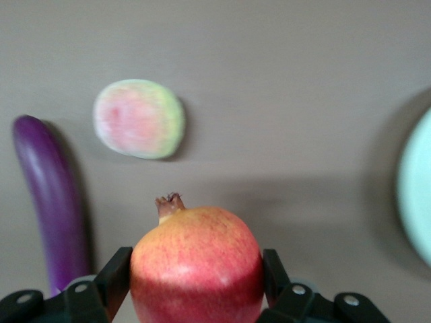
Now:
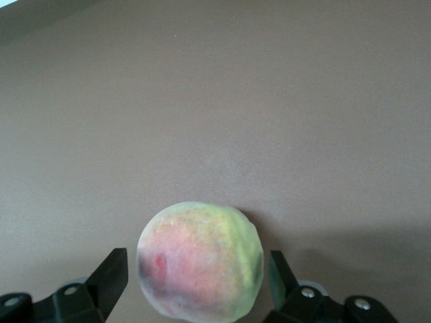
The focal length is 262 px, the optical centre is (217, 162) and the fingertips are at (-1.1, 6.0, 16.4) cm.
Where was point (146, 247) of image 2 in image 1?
[105, 103]
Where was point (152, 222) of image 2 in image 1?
[108, 88]
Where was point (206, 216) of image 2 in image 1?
[149, 87]
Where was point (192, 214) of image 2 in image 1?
[139, 84]
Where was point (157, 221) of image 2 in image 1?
[113, 87]
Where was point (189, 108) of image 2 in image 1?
[136, 8]
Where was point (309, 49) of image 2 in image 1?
out of view
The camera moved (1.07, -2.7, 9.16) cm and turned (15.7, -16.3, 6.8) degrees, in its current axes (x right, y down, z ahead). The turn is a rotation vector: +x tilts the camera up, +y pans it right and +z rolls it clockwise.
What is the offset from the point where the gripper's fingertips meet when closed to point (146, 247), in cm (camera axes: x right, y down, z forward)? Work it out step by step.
Same point in image 1: (105, 103)
Lens distortion: small
Corrected for the turn = (105, 103) rotated by (-15.7, 16.3, -6.8) degrees = (185, 186)
Parallax in y = 186 - 247 = -61 px
Pixels from centre = 186 - 162 = 24 px
Depth = (focal length * move down - pixels from centre * move ahead) / parallax = (262 * (-2.7) - 24 * 9.16) / (-61) = (-707.4 - 219.84) / (-61) = -927.24 / (-61) = 15.2 cm
Right of the camera = (x - centre x) * depth / focal length = (146 - 217) * 15.2 / 262 = -4.1 cm
Down from the camera = (y - centre y) * depth / focal length = (247 - 162) * 15.2 / 262 = 4.9 cm
From the fingertips = (right, down, depth) - fingertips = (-4.1, 4.9, 15.2) - (-1.1, 6.0, 16.4) = (-3.0, -1.1, -1.2) cm
If I closed now, would that point be between the fingertips? maybe
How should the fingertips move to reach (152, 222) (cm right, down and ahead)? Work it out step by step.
Same point in image 1: (108, 88)
Lens distortion: small
Corrected for the turn = (108, 88) rotated by (-15.7, 16.3, -6.8) degrees = (187, 172)
Parallax in y = 172 - 222 = -50 px
Pixels from centre = 172 - 162 = 10 px
Depth = (focal length * move down - pixels from centre * move ahead) / parallax = (262 * (-2.7) - 10 * 9.16) / (-50) = (-707.4 - 91.6) / (-50) = -799 / (-50) = 16.0 cm
Right of the camera = (x - centre x) * depth / focal length = (152 - 217) * 16.0 / 262 = -4.0 cm
Down from the camera = (y - centre y) * depth / focal length = (222 - 162) * 16.0 / 262 = 3.7 cm
From the fingertips = (right, down, depth) - fingertips = (-4.0, 3.7, 16.0) - (-1.1, 6.0, 16.4) = (-2.9, -2.3, -0.4) cm
If I closed now, would that point be between the fingertips? no
